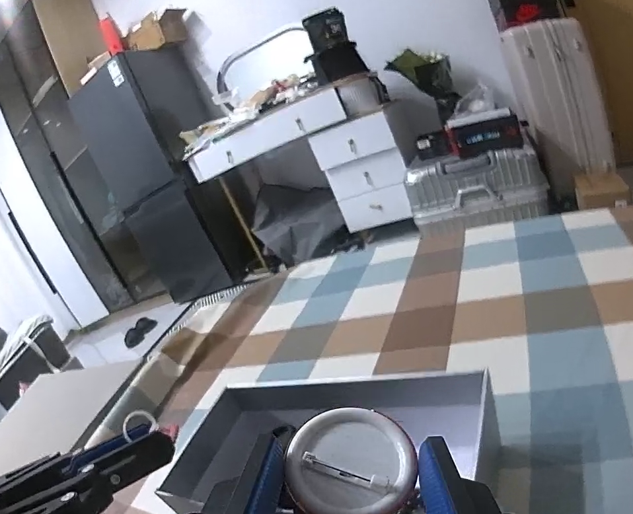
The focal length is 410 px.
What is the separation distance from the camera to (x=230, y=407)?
273mm

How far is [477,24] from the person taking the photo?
5.105ft

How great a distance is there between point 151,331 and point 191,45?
168.3cm

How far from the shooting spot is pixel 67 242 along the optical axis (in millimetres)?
2588

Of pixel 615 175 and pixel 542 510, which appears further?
pixel 615 175

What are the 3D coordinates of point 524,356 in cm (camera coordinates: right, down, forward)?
(15.5, 6.9, 26.7)

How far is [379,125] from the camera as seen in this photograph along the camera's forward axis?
155.2cm

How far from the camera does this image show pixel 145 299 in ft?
8.602

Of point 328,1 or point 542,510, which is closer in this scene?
point 542,510

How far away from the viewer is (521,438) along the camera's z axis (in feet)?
0.671

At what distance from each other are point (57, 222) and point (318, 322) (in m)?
2.837

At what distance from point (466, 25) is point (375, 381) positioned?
1.900m

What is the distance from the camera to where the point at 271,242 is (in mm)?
1959

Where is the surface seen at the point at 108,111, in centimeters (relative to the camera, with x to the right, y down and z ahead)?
(-108.5, -81.2, 185.4)

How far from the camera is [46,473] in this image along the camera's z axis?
0.539 ft

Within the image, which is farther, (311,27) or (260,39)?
(260,39)

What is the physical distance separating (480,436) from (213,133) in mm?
1927
